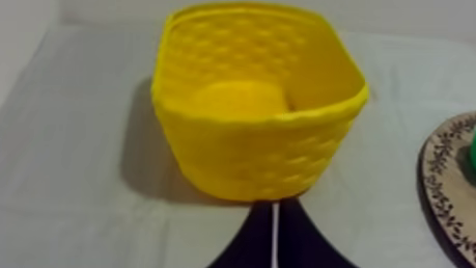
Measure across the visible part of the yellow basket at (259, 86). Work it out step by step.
True span ~ 17.2 cm
Edge pixels: (154, 101), (365, 101)
Apparent span = 365 - 154 = 211 px
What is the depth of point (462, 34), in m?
0.697
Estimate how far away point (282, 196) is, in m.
0.380
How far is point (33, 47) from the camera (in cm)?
57.7
